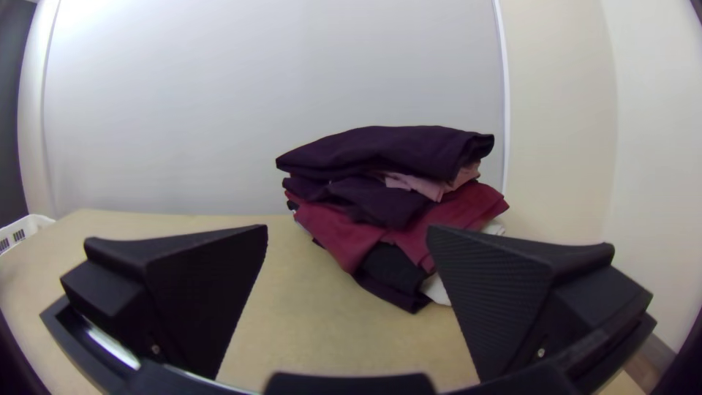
need distance the surface at (422, 308) to the surface at (298, 134)
(A) 240 mm
(B) 475 mm
(B)
need distance the surface at (439, 34) to the surface at (214, 250)
(A) 385 mm
(B) 210 mm
(C) 708 mm
(C)
need distance the surface at (436, 205) to the surface at (554, 126)
(A) 685 mm
(B) 465 mm
(B)
How far from the camera would you say the surface at (385, 79) is?
(A) 178 mm
(B) 326 mm
(C) 97 mm
(D) 597 mm
(D)
Check whether the surface at (554, 126) lies at a greater depth than the surface at (214, 250).
(A) No
(B) Yes
(B)
Let me know how far beyond the surface at (436, 205) the surface at (298, 134) sits along the viewing direction.
(A) 330 mm
(B) 2776 mm
(C) 671 mm
(D) 1365 mm
(A)
